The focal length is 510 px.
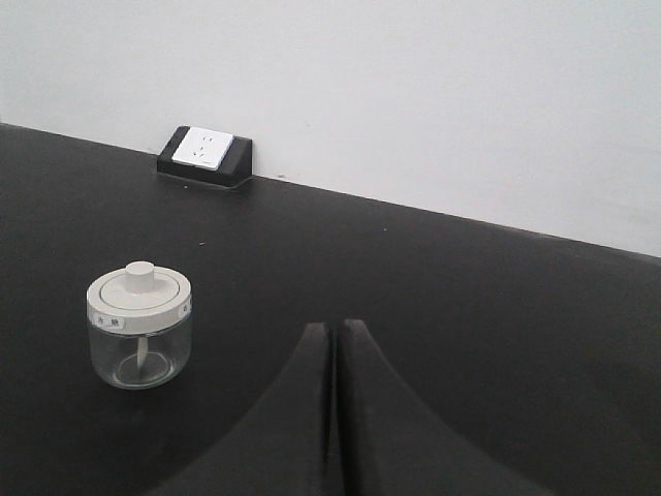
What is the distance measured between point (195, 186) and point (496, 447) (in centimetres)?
63.5

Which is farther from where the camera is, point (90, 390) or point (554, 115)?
point (554, 115)

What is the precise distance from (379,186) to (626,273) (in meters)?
0.409

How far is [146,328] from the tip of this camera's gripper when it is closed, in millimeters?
319

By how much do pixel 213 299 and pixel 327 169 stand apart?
0.422m

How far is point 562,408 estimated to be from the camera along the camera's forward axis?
1.585ft

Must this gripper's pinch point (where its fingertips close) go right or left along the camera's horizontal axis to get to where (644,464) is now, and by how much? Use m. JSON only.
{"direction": "right", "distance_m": 0.264}

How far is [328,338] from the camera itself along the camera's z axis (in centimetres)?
10.5

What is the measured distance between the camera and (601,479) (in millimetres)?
412

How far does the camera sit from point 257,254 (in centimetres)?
68.2

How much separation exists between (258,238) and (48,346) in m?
0.311

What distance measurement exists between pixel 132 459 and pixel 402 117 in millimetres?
657

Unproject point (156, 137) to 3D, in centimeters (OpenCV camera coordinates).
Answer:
(-34.1, -18.4, 100.0)

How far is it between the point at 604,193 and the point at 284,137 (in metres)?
0.544

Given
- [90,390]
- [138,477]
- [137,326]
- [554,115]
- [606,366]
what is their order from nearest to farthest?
1. [138,477]
2. [137,326]
3. [90,390]
4. [606,366]
5. [554,115]

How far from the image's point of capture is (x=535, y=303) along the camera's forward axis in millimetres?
656

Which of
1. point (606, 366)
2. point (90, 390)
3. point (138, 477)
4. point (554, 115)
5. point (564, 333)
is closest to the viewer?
point (138, 477)

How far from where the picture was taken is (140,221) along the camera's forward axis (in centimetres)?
72.9

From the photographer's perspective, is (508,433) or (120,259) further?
(120,259)

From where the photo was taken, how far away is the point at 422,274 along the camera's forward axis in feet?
2.251

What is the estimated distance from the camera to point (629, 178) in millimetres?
807

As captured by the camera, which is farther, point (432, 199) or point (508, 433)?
point (432, 199)

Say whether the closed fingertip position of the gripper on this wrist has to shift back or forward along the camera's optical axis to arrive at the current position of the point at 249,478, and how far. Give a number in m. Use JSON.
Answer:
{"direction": "back", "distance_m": 0.059}

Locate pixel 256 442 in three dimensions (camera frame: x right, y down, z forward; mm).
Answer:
(-10, 29, 71)

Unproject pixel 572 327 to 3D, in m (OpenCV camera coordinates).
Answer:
(0.289, 0.114, 0.616)

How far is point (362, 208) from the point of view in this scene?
0.877 m

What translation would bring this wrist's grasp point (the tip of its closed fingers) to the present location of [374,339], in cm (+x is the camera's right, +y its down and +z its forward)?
(4.6, 8.5, 42.4)
